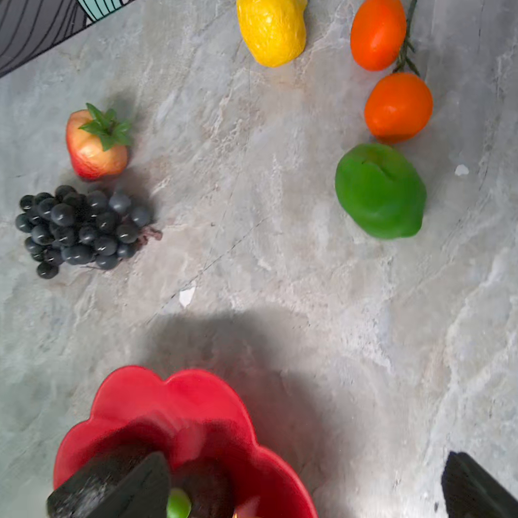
<question>Taking the yellow lemon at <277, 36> as the reference point, is the red scalloped fruit bowl at <186, 415> to the right or to the left in the picture?</question>
<answer>left</answer>
<question>To get to the red scalloped fruit bowl at <186, 415>, does the yellow lemon need to travel up or down in the frame?</question>
<answer>down</answer>
